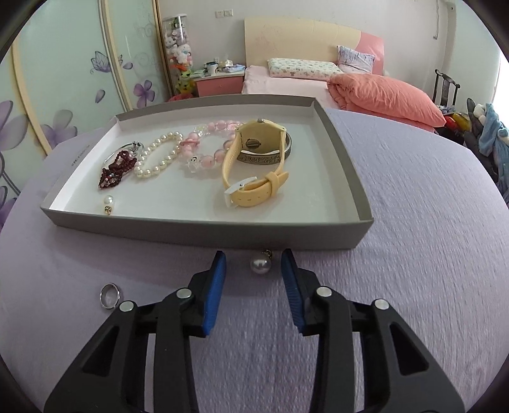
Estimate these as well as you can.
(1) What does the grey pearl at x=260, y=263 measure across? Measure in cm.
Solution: 1.3 centimeters.
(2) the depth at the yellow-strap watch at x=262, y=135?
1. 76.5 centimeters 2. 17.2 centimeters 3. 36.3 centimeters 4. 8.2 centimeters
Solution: 2
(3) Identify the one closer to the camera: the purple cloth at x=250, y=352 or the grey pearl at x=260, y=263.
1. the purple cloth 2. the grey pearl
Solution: 1
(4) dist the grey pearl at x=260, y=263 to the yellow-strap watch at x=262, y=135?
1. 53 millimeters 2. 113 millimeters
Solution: 2
